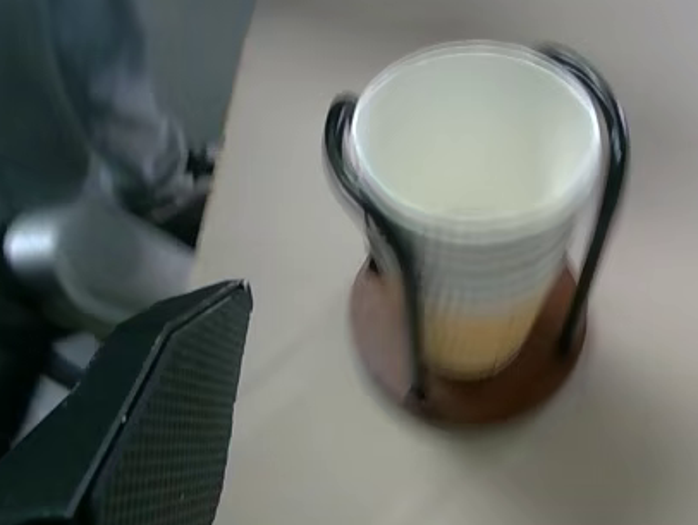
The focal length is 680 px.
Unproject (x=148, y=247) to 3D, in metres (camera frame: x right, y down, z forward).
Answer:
(-0.149, -0.012, 0.526)

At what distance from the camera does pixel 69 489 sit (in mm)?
61

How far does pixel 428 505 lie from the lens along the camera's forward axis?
10.65 inches

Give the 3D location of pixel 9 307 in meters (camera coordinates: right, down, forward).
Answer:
(-0.209, 0.027, 0.442)

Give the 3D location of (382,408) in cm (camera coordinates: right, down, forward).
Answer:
(1.5, 6.2, 29.3)

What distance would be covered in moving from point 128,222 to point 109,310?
0.07 meters

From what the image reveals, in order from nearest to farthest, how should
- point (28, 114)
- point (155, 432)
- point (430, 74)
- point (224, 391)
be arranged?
point (155, 432) < point (224, 391) < point (430, 74) < point (28, 114)

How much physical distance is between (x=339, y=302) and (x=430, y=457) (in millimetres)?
83

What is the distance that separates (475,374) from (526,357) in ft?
0.08

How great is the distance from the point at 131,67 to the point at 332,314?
33.27 inches

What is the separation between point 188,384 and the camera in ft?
0.27

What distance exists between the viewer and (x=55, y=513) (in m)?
0.06

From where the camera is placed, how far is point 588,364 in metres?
0.29

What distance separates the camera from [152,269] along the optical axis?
0.52 metres

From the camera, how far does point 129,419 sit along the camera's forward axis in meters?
0.07

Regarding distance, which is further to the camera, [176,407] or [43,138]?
[43,138]

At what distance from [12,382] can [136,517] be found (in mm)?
395

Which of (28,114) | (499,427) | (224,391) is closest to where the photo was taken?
(224,391)

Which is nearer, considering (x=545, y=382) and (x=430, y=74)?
(x=430, y=74)

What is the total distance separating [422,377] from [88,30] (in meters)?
0.84

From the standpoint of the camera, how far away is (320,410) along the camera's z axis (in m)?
0.30

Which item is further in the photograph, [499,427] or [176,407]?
[499,427]

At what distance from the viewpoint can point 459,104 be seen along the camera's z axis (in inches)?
8.65
